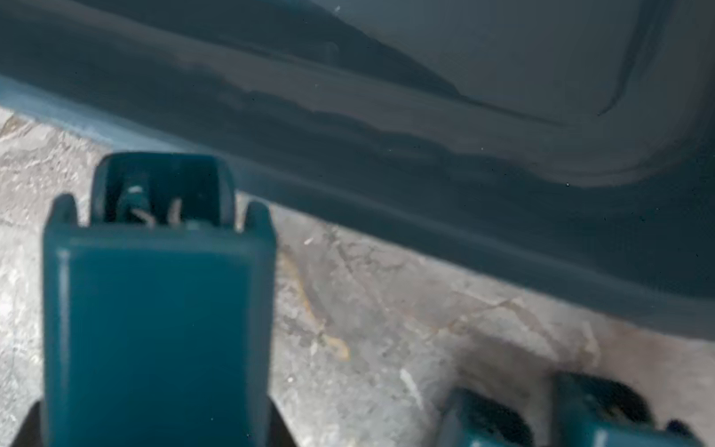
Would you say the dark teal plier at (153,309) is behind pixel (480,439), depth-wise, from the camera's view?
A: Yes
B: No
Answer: B
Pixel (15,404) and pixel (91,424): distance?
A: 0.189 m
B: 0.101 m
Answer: A
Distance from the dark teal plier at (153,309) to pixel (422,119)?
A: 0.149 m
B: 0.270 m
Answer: A
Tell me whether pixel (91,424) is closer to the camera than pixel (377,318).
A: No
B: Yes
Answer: B
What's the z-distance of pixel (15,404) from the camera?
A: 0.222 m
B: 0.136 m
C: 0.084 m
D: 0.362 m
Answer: A
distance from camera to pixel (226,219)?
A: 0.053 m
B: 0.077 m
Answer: B
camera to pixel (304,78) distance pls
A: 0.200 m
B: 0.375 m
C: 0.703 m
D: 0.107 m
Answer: A
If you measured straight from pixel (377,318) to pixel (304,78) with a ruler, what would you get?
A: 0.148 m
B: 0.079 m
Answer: B
